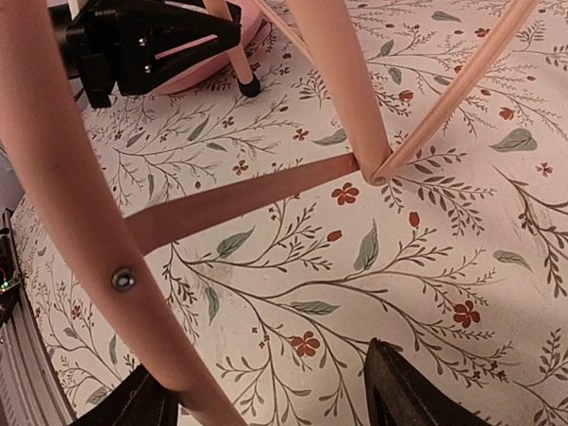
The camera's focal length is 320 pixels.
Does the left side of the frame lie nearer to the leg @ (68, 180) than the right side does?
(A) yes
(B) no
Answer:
A
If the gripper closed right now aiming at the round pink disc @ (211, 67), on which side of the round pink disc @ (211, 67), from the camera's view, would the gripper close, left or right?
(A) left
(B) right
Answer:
B
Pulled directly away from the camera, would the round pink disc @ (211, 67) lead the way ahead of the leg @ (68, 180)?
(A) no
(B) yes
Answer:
B
